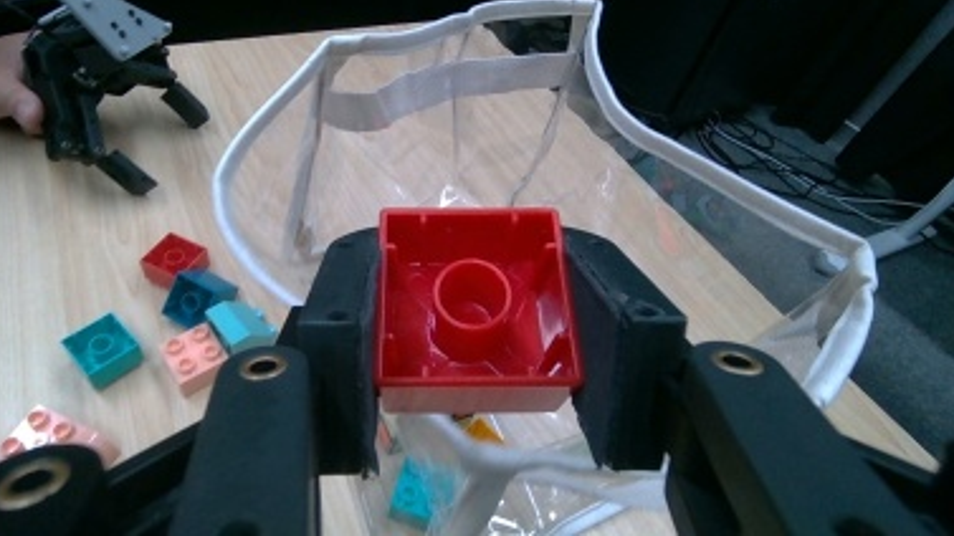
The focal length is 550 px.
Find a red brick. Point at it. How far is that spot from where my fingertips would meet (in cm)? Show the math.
Where the fingertips would meet: at (465, 265), depth ≈ 11.2 cm
Red brick: at (474, 309), depth ≈ 10.5 cm
Ahead = object depth - fingertip depth = 10.5 - 11.2 = -0.7 cm
Right of the fingertips ≈ 0.1 cm
Down from the fingertips ≈ 0.8 cm
Distance = √(ahead² + right² + down²) = √((-0.7)² + 0.1² + 0.8²) = 1.1 cm
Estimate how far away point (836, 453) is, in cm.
5.3
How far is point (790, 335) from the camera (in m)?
0.23
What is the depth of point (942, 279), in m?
1.55
